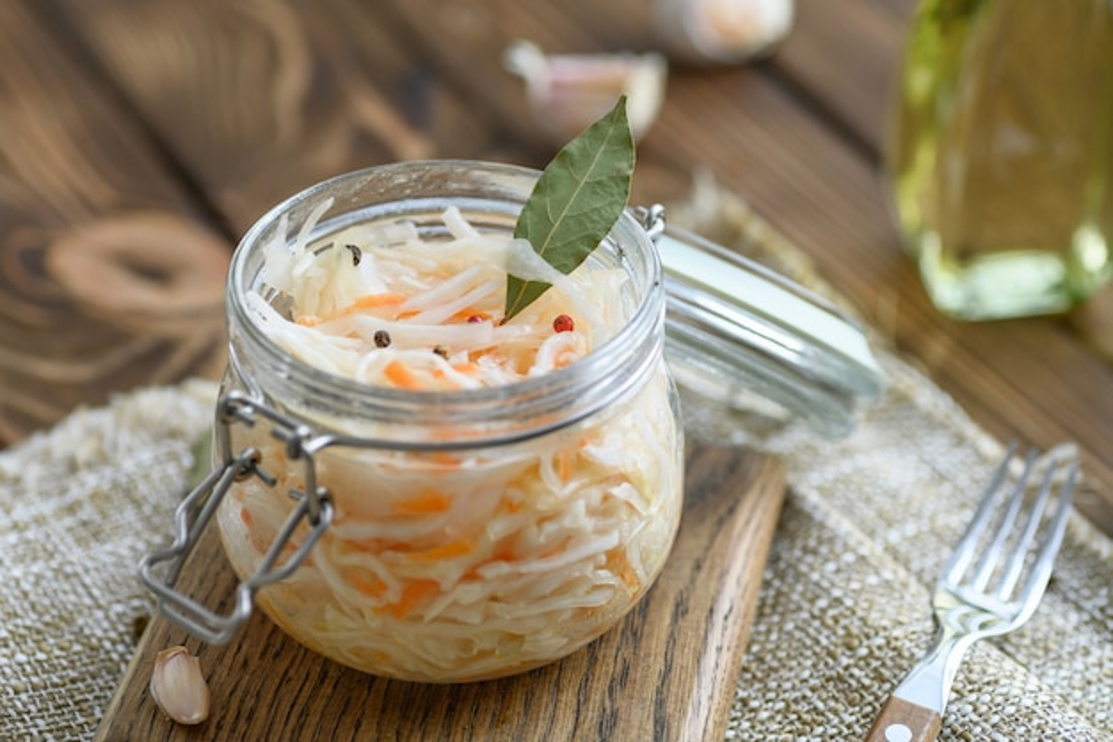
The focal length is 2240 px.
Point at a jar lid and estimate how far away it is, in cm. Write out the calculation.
Location: (758, 333)
Edges: (635, 214), (857, 403)
Span in the image = √((857 - 635)² + (403 - 214)²) = 292 px
Physical span ≈ 6.8 cm
Distance = focal length · physical span / span in the image = 2240 · 6.8 / 292 = 52.2 cm
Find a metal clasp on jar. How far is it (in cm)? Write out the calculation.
Location: (210, 504)
Edges: (185, 629), (288, 419)
Span in the image = √((288 - 185)² + (629 - 419)²) = 234 px
Physical span ≈ 4.4 cm
Distance = focal length · physical span / span in the image = 2240 · 4.4 / 234 = 42.1 cm
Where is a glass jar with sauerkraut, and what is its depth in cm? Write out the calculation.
Location: (441, 426)
Edges: (370, 169), (516, 671)
Span in the image = √((516 - 370)² + (671 - 169)²) = 523 px
Physical span ≈ 10.2 cm
Distance = focal length · physical span / span in the image = 2240 · 10.2 / 523 = 43.7 cm
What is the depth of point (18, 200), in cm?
66.0
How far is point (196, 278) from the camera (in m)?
0.630
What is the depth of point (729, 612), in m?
0.495
